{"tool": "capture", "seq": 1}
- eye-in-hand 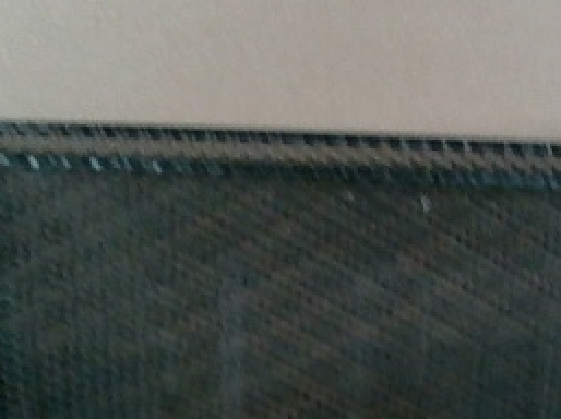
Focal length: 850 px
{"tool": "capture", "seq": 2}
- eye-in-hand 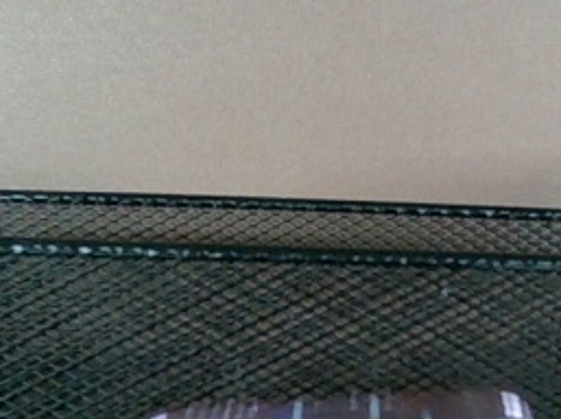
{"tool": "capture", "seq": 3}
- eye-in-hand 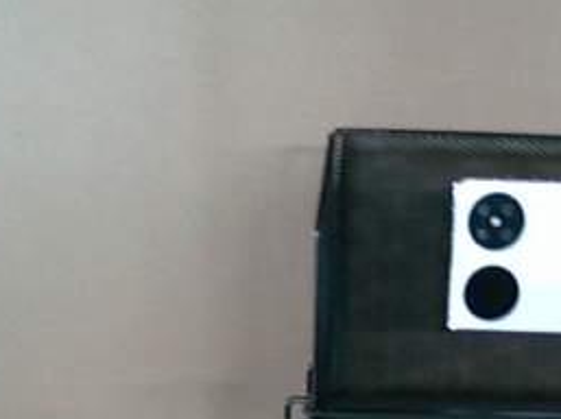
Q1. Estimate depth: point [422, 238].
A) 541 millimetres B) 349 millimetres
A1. A) 541 millimetres

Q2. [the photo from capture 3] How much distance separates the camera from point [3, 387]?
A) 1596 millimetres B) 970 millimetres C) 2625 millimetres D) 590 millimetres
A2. D) 590 millimetres

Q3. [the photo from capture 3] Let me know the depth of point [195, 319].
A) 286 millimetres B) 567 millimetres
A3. B) 567 millimetres

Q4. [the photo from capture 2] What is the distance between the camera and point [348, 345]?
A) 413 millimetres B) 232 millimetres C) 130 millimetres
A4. B) 232 millimetres

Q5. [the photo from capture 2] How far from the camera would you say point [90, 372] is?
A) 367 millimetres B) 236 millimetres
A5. B) 236 millimetres

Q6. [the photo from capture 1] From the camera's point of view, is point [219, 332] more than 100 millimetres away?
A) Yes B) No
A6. A) Yes

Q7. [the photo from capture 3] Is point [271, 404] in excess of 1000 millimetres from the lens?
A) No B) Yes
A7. A) No

